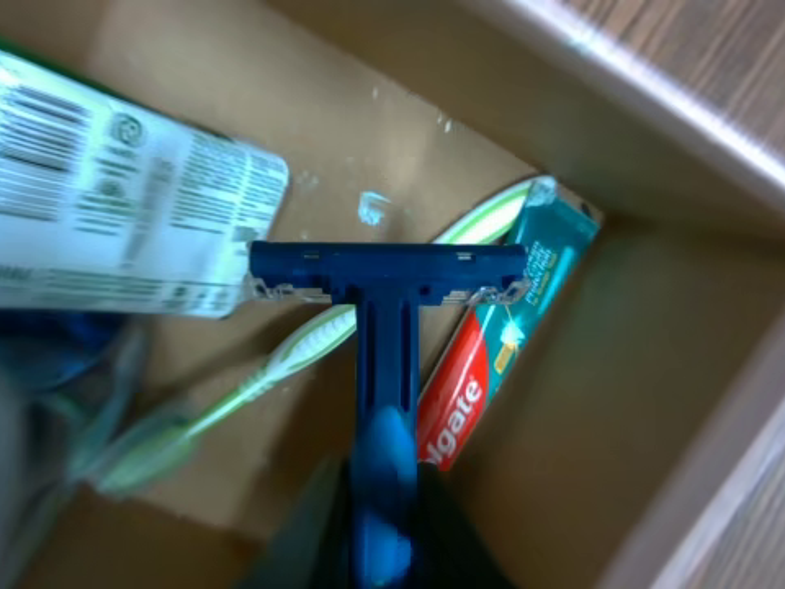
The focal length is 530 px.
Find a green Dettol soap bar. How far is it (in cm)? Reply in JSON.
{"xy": [67, 203], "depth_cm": 11.4}
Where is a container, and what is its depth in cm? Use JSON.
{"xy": [416, 100], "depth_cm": 18.0}
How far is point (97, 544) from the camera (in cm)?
17.4
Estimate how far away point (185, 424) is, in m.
0.179
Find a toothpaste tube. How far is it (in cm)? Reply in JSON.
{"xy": [555, 229], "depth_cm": 18.8}
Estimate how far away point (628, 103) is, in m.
0.095
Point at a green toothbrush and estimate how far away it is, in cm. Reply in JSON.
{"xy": [154, 447], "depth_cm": 17.6}
